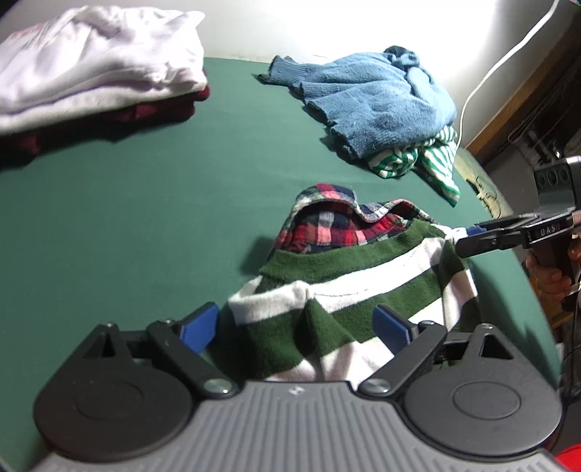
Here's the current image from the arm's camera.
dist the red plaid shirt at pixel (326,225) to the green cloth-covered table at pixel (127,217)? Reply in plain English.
Straight line: 14.0 centimetres.
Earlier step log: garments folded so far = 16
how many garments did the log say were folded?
16 garments
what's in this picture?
A wrist-camera view of a gripper over a striped garment on a table, with more clothes behind it and a second gripper at the right.
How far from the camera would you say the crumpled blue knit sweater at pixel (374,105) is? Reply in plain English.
About 30.7 centimetres.
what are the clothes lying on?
They're on a flat green tabletop.
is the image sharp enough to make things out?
yes, mostly clear
